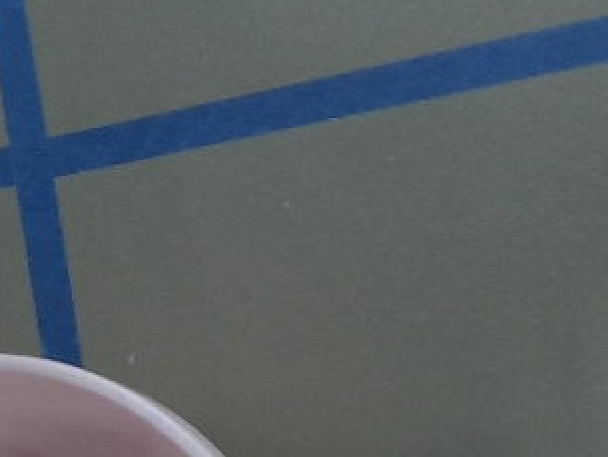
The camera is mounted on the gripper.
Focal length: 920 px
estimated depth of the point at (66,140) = 0.224 metres
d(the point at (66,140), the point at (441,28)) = 0.094 metres
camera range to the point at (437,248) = 0.214 metres
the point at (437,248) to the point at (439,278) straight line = 0.007 metres
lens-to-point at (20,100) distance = 0.226 metres
